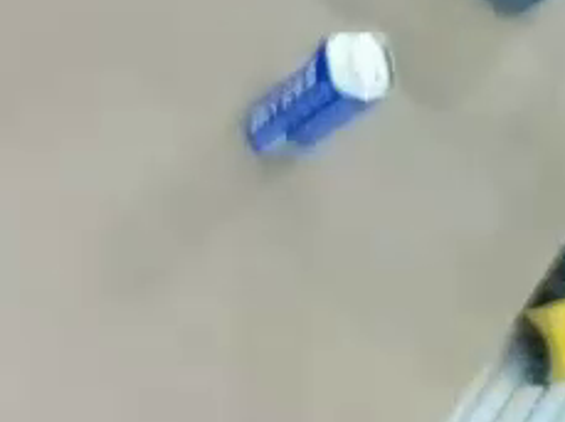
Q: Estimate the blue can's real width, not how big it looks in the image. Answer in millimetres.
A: Approximately 44 mm.
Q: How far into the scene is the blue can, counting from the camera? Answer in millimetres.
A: Somewhere near 533 mm.
